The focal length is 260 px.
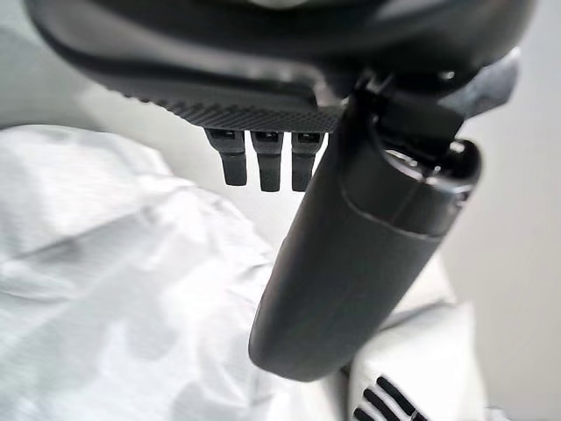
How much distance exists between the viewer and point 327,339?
88 millimetres

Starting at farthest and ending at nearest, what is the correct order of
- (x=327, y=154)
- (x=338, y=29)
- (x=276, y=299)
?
(x=276, y=299) → (x=327, y=154) → (x=338, y=29)

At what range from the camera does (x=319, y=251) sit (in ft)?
0.231

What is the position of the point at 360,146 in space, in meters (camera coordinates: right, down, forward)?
(0.014, -0.016, 0.055)

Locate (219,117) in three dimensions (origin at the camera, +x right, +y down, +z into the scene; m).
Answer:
(-0.020, -0.027, 0.070)

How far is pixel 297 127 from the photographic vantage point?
78 mm

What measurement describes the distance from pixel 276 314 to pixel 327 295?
2.3cm

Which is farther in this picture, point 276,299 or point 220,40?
point 276,299

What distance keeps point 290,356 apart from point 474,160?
0.275ft

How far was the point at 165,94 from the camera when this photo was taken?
2.22 inches

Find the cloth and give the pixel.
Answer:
[114, 289]

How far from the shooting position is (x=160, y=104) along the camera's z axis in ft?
0.208

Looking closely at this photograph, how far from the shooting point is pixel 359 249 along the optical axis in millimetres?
66

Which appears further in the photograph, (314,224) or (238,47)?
(314,224)

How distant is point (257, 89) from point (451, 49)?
0.116 ft

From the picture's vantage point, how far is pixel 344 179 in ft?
0.196

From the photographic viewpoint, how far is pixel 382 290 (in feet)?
0.237
